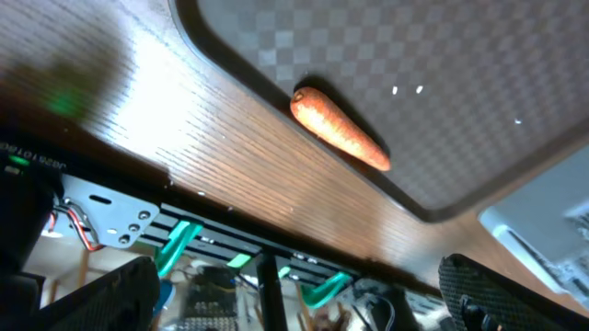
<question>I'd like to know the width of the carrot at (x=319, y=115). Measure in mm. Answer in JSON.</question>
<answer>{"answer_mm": 24}</answer>
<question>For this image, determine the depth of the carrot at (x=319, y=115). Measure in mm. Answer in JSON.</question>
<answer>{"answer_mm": 225}</answer>
